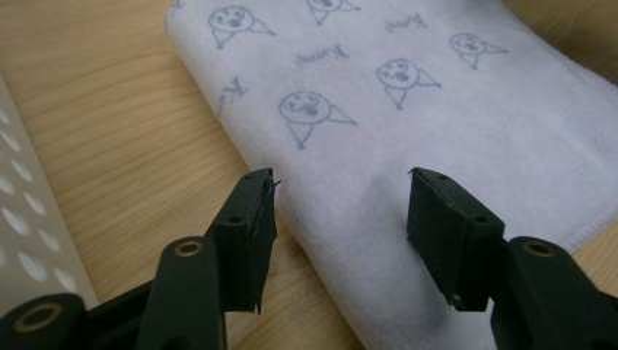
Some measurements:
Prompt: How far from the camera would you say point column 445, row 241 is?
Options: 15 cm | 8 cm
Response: 8 cm

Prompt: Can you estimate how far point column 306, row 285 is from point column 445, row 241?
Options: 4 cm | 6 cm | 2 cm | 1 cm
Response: 6 cm

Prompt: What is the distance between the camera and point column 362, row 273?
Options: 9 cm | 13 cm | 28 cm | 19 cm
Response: 9 cm

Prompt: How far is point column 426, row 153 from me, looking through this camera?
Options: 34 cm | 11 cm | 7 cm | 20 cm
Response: 11 cm

